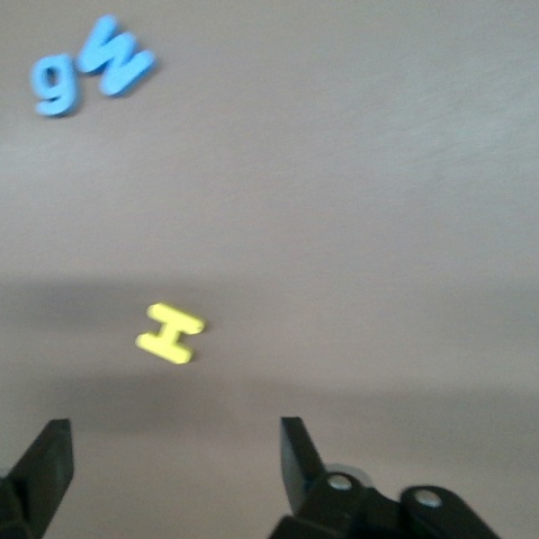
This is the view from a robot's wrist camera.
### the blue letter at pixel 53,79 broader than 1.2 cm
Yep

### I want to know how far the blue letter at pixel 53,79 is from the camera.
About 25.8 cm

